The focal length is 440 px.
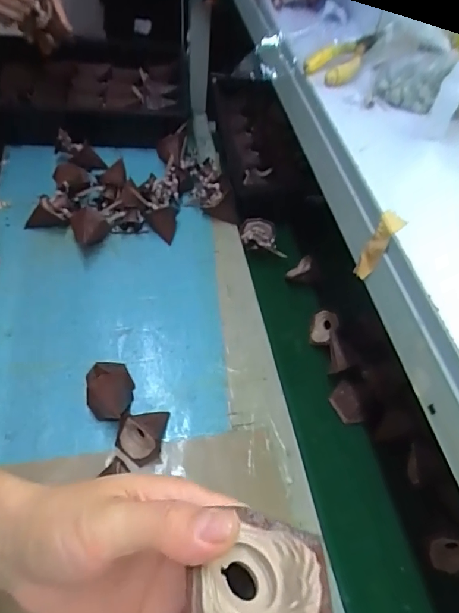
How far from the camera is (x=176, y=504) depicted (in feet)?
0.585

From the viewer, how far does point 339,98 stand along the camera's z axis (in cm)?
44.0

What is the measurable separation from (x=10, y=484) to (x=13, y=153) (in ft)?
2.856

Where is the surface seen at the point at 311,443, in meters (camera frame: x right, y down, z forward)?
(0.118, 0.198, 0.633)

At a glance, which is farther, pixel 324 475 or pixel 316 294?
pixel 316 294

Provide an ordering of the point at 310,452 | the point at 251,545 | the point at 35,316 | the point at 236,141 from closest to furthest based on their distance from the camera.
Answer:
the point at 251,545
the point at 310,452
the point at 35,316
the point at 236,141

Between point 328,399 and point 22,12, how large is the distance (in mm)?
781

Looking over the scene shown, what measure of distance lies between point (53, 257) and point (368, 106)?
584mm

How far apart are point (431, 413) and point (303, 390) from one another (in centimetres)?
37.0

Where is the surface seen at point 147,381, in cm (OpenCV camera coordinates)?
(-12.1, 11.0, 64.2)

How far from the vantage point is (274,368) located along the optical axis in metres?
0.671

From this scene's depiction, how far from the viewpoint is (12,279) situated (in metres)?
0.747

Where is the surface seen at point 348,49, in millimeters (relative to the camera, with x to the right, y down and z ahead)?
(131, -282, 480)

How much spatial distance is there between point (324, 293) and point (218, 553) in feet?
2.012

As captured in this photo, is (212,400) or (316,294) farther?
(316,294)

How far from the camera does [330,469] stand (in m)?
0.616

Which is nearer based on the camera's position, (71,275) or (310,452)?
(310,452)

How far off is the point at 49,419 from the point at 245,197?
504 millimetres

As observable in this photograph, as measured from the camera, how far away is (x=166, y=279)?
0.758m

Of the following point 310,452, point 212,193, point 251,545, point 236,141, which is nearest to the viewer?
point 251,545

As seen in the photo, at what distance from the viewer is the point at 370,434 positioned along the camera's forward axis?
0.627m

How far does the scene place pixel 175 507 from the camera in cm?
17.7

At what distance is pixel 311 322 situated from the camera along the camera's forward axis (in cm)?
72.3
